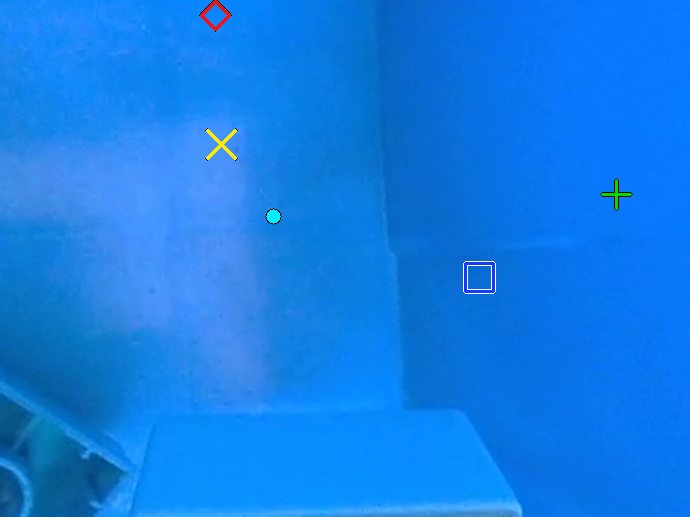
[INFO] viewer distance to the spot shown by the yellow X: 6 inches.
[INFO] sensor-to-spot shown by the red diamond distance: 6 inches.
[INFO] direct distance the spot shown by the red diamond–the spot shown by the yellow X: 1 inch.
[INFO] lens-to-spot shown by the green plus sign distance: 4 inches.
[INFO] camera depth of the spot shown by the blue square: 5 inches.
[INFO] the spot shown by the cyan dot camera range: 6 inches.
